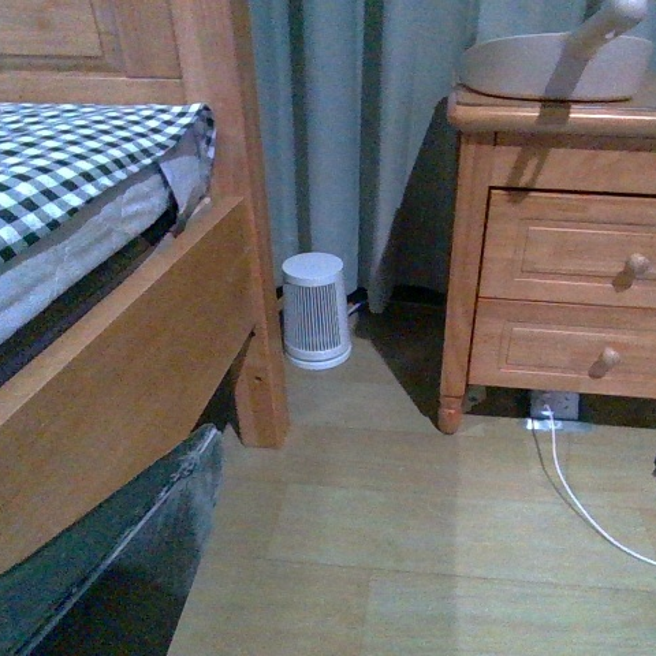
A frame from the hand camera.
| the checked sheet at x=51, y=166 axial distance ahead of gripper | 28.6 cm |
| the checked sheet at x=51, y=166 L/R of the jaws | left |
